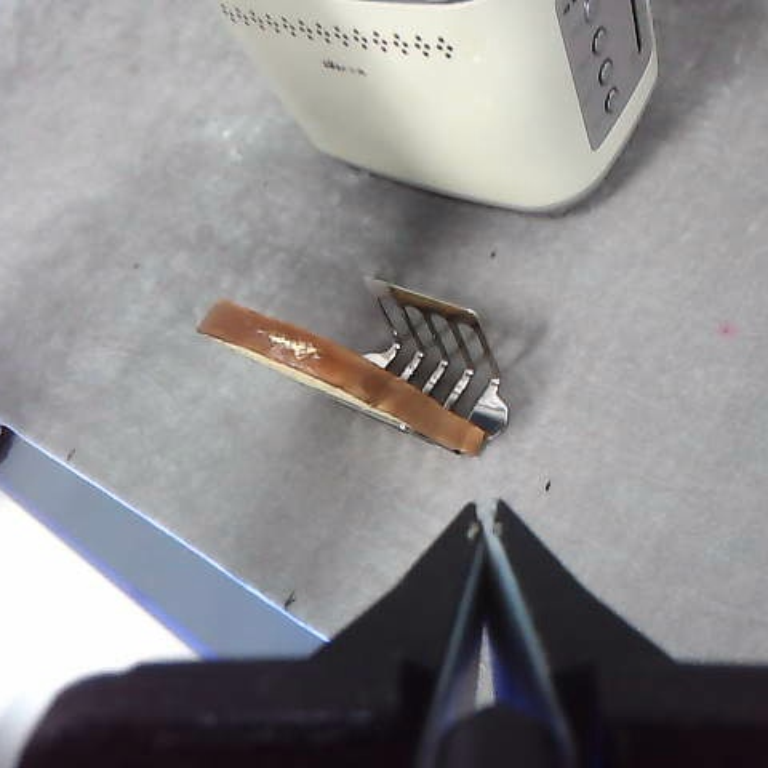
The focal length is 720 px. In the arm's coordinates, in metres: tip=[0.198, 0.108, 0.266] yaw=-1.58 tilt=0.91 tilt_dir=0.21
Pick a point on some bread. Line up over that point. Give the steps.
Bread: pixel (333, 368)
Spot straight below the gripper: (624, 703)
Offset right in the picture ≈ -0.099 m
Offset up in the picture ≈ 0.118 m
Picture right, in the arm's axes = (cos(yaw), sin(yaw)) = (cos(-1.58), sin(-1.58)) = (-0.009, -1.000)
Picture up, in the arm's axes = (-sin(yaw), cos(yaw)) = (1.000, -0.009)
Move = offset right × picture right + offset up × picture up = -0.099 × (-0.009, -1.000) + 0.118 × (1.000, -0.009) = (0.119, 0.098) m
New position = tip + move = (0.198, 0.108) + (0.119, 0.098) = (0.317, 0.206) m
Distance to move = √(0.119² + 0.098²) = 0.154 m
Lined up already (within 0.02 m)? 0.154 ≥ 0.02, so no
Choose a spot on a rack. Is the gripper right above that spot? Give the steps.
Rack: pixel (444, 360)
Spot straight below the gripper: (624, 703)
Offset right in the picture ≈ -0.094 m
Offset up in the picture ≈ 0.194 m
Picture right, in the arm's axes = (cos(yaw), sin(yaw)) = (cos(-1.58), sin(-1.58)) = (-0.009, -1.000)
Picture up, in the arm's axes = (-sin(yaw), cos(yaw)) = (1.000, -0.009)
Move = offset right × picture right + offset up × picture up = -0.094 × (-0.009, -1.000) + 0.194 × (1.000, -0.009) = (0.195, 0.092) m
New position = tip + move = (0.198, 0.108) + (0.195, 0.092) = (0.393, 0.200) m
Distance to move = √(0.195² + 0.092²) = 0.216 m
Lined up (within 0.02 m)? 0.216 ≥ 0.02, so no
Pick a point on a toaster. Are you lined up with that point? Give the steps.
Toaster: pixel (444, 88)
Spot straight below the gripper: (624, 703)
Offset right in the picture ≈ -0.059 m
Offset up in the picture ≈ 0.283 m
Picture right, in the arm's axes = (cos(yaw), sin(yaw)) = (cos(-1.58), sin(-1.58)) = (-0.009, -1.000)
Picture up, in the arm's axes = (-sin(yaw), cos(yaw)) = (1.000, -0.009)
Move = offset right × picture right + offset up × picture up = -0.059 × (-0.009, -1.000) + 0.283 × (1.000, -0.009) = (0.284, 0.056) m
New position = tip + move = (0.198, 0.108) + (0.284, 0.056) = (0.482, 0.164) m
Distance to move = √(0.284² + 0.056²) = 0.289 m
Lined up (within 0.02 m)? 0.289 ≥ 0.02, so no
